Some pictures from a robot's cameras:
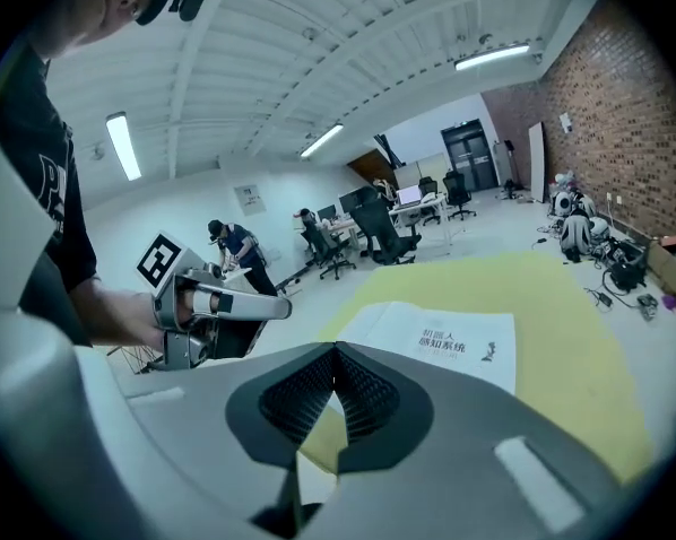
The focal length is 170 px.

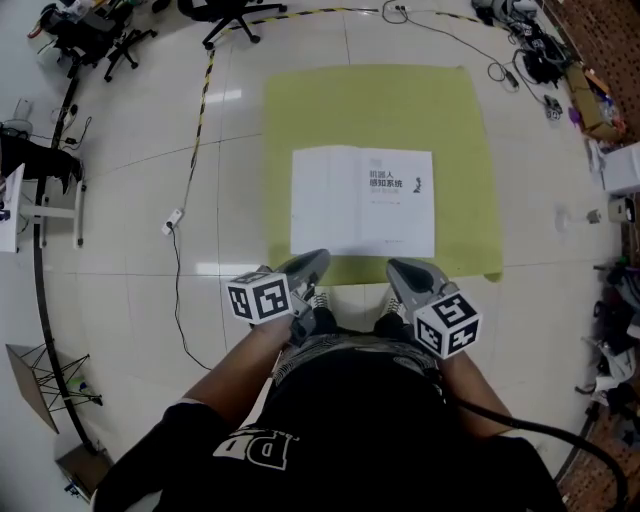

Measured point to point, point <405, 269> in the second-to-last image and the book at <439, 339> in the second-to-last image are 0.35 m apart.
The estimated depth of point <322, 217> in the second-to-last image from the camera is 3.70 m.
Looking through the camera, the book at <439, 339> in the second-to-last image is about 0.27 m away.
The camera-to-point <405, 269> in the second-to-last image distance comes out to 0.59 m.
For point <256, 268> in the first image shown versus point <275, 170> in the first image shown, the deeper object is point <275, 170> in the first image shown.
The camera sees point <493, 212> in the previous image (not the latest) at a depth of 2.84 m.
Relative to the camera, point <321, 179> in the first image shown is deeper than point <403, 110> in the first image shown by 1.78 m.
